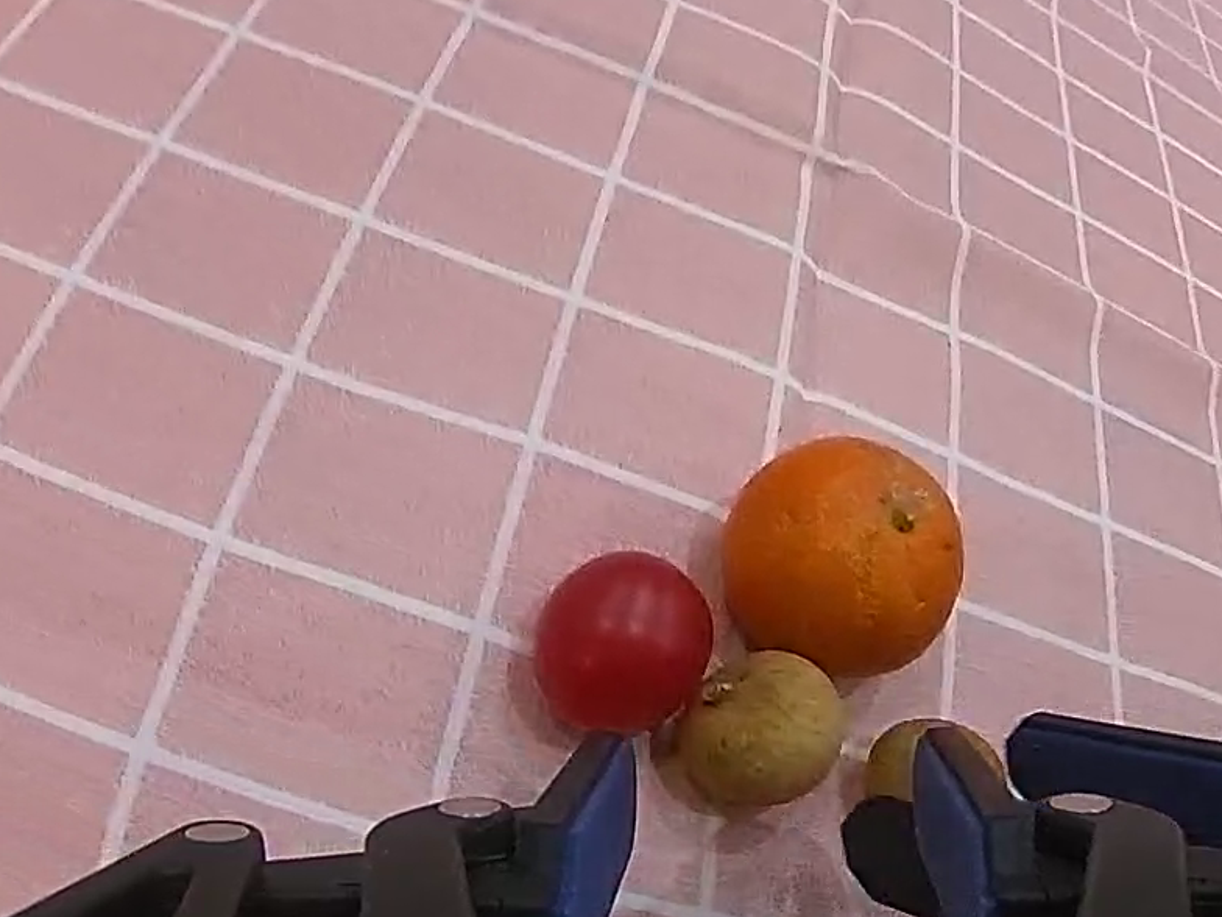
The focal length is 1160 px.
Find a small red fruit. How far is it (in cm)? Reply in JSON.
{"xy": [624, 643], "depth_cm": 18.0}
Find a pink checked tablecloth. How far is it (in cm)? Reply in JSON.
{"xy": [468, 144], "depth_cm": 24.4}
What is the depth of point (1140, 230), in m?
0.36
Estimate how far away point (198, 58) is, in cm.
21.9
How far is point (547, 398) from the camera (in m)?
0.22
